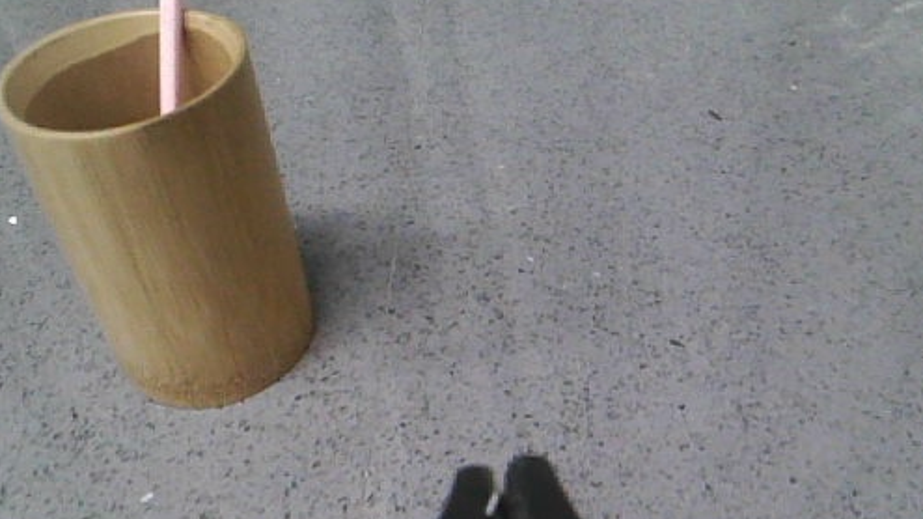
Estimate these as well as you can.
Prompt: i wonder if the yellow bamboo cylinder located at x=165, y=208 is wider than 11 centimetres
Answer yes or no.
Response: No

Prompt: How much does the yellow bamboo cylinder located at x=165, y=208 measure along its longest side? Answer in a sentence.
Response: My estimate is 14.7 centimetres.

